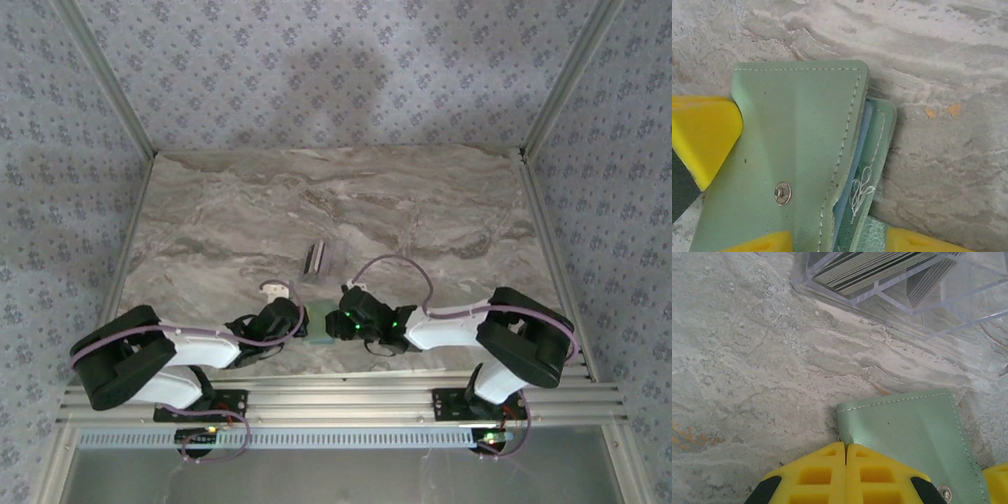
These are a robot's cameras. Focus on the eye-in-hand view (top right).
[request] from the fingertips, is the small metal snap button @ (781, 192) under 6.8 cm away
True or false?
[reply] true
